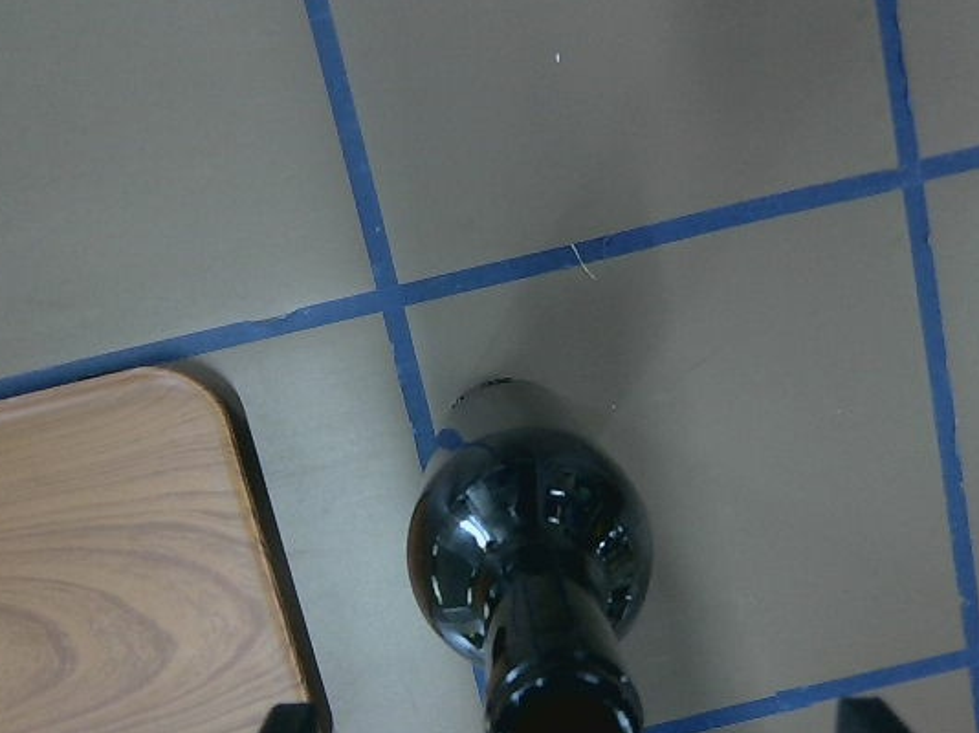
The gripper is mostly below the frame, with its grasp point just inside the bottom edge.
The left/right displacement of the bottle at (527, 541) relative to the tool tip is 0.7 cm left.
To be level with the bottle at (527, 541), the gripper must still advance 6.2 cm.
